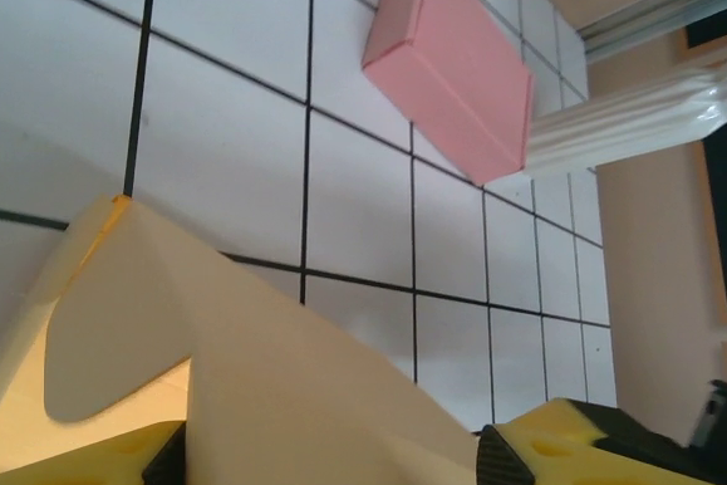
<question>Am I supposed to move up or down in my camera frame to point at the pink box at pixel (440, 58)?</question>
<answer>Up.</answer>
<question>Estimate how much forward motion is left before the fingertips draw even with the pink box. Answer in inches.</question>
<answer>Around 11.3 inches.</answer>
<question>Relative to the hand, does the pink box fall on the left or right?</question>
<answer>Right.</answer>
